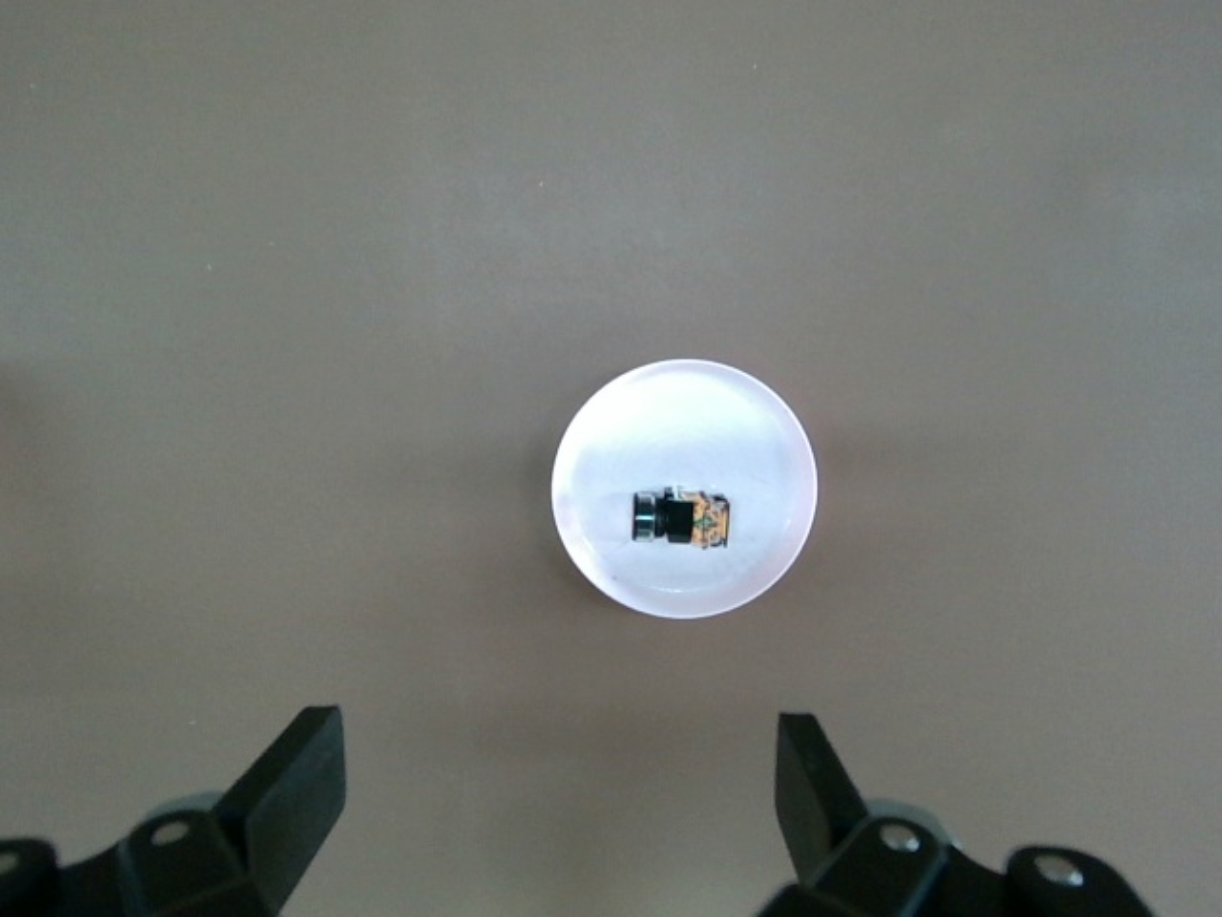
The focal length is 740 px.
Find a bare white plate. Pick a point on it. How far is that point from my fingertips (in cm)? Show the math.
Where the fingertips would meet: pixel (567, 730), depth ~ 16.4 cm
Bare white plate: pixel (697, 425), depth ~ 52.1 cm
Ahead = object depth - fingertip depth = 52.1 - 16.4 = 35.7 cm
Right of the fingertips ~ 6.8 cm
Down from the fingertips ~ -8.5 cm
Straight-line distance = sqrt(ahead**2 + right**2 + down**2) = sqrt(35.7**2 + 6.8**2 + (-8.5)**2) = 37.3 cm
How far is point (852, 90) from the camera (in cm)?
48.9
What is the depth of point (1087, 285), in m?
0.51
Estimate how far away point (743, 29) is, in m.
0.48
